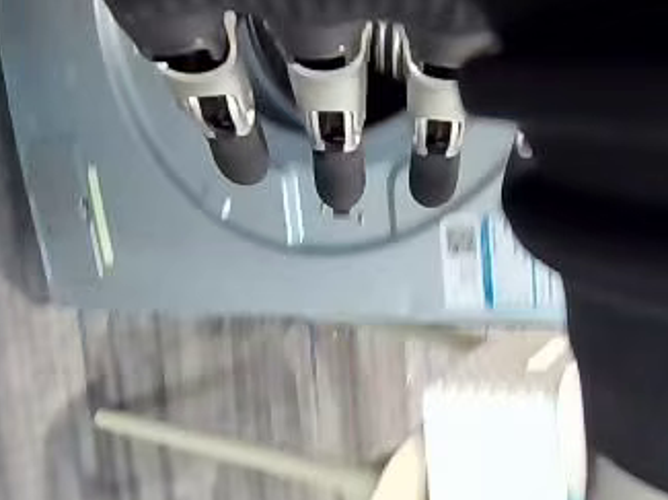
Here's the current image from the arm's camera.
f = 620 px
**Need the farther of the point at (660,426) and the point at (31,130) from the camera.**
point at (31,130)

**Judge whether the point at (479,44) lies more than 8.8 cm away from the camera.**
yep

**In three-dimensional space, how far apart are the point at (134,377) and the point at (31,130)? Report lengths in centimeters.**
32.7

